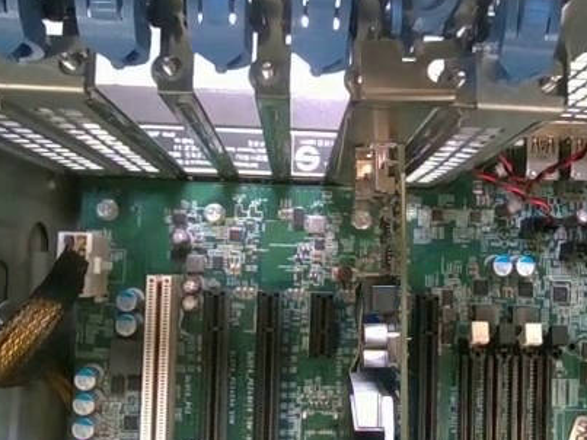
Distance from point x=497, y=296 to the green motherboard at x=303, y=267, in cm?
~7.9cm

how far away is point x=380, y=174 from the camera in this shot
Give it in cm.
~16.6cm

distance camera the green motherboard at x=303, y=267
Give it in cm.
~22.8cm

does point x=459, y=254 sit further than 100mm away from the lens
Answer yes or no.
yes

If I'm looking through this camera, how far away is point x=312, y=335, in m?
~0.223m

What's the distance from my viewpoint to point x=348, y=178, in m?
~0.219m

